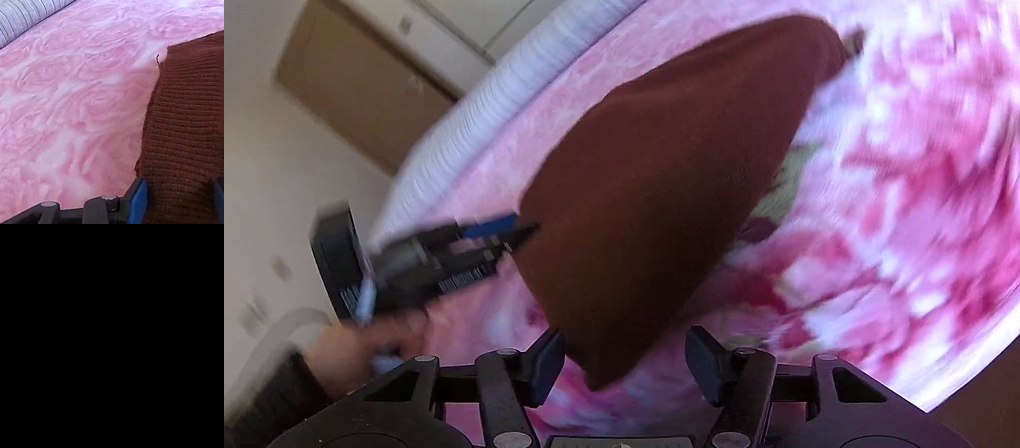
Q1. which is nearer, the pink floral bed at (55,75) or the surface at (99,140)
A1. The surface at (99,140)

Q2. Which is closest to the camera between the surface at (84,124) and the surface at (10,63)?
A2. The surface at (84,124)

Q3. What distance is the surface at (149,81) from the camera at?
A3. 11.8 in

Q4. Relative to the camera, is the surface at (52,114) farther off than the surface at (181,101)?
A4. Yes

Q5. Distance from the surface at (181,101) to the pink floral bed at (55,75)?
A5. 10.2 in

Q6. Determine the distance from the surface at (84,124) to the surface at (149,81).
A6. 3.3 in

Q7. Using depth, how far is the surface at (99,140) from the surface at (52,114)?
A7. 3.7 in

